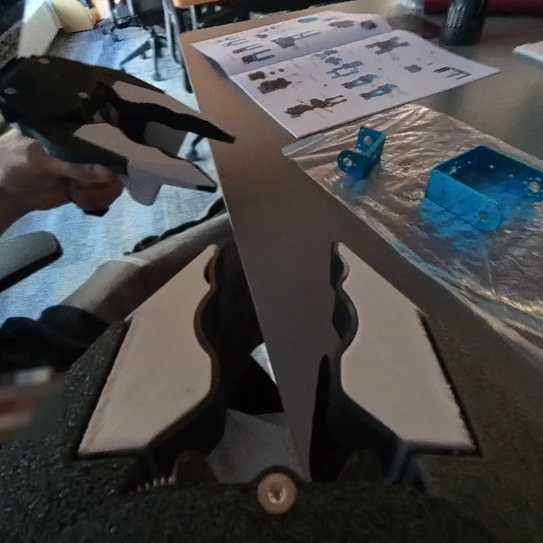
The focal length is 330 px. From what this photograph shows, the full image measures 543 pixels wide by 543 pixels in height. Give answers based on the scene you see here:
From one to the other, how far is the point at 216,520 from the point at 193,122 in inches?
11.62

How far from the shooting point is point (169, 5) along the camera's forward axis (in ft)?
4.290

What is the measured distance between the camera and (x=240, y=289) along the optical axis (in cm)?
44.4

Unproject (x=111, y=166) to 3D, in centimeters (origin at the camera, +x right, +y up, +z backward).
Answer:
(-11.3, 7.5, -24.3)

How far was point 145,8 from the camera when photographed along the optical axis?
247.0 centimetres

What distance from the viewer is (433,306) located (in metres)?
0.203

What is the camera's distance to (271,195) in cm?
29.8

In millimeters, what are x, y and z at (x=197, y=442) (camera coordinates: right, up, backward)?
(-16, -37, -71)

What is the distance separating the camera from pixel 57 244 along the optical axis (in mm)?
463

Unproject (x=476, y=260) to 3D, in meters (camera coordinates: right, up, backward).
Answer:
(0.141, 0.007, -0.223)

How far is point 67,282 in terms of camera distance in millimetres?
1315

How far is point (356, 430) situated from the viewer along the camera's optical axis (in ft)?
0.224

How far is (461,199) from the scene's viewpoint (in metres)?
0.240

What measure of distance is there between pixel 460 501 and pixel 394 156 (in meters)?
0.314
